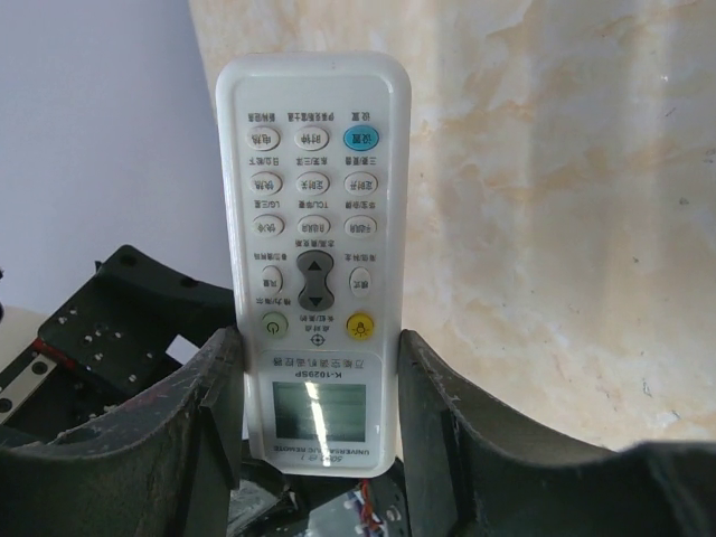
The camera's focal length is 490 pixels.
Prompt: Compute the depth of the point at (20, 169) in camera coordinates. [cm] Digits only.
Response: 53.1

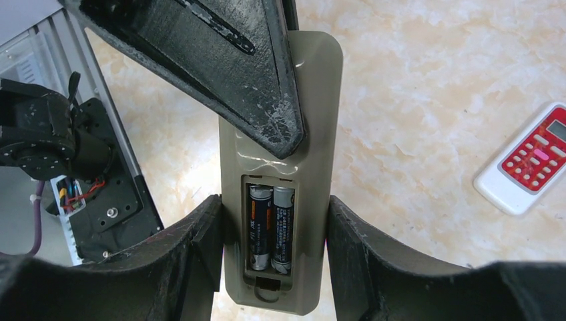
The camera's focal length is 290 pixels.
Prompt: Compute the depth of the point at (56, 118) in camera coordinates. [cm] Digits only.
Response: 30.3

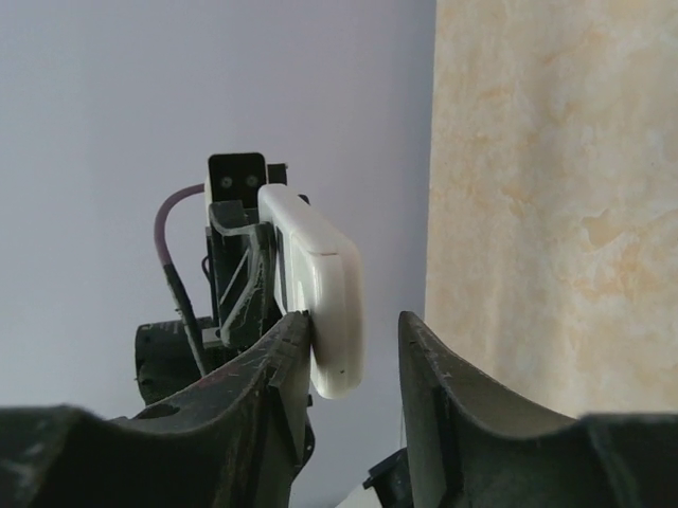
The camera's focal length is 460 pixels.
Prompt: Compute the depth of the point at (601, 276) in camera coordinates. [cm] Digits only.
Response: 35.9

